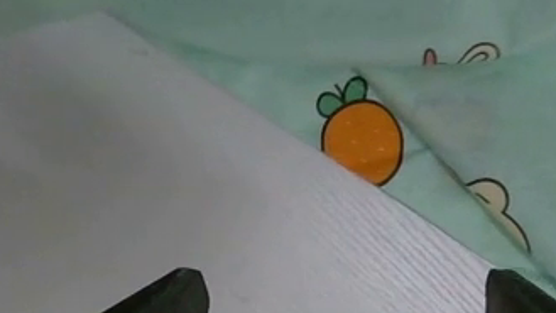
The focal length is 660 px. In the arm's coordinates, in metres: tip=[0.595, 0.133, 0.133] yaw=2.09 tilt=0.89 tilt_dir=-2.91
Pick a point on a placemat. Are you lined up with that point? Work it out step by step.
Placemat: pixel (533, 14)
Going straight down, the gripper lands at: (263, 240)
Gap right in the image ≈ 0.093 m
Gap up in the image ≈ 0.082 m
Image right, in the arm's axes = (cos(yaw), sin(yaw)) = (cos(2.09), sin(2.09)) = (-0.496, 0.868)
Image up, in the arm's axes = (-sin(yaw), cos(yaw)) = (-0.868, -0.496)
Move = gap right × image right + gap up × image up = 0.093 × (-0.496, 0.868) + 0.082 × (-0.868, -0.496) = (-0.117, 0.040) m
Target = tip + move = (0.595, 0.133) + (-0.117, 0.040) = (0.478, 0.173) m
Distance to move = √((-0.117)² + 0.040²) = 0.124 m
Lined up (within 0.02 m)? 0.124 ≥ 0.02, so no
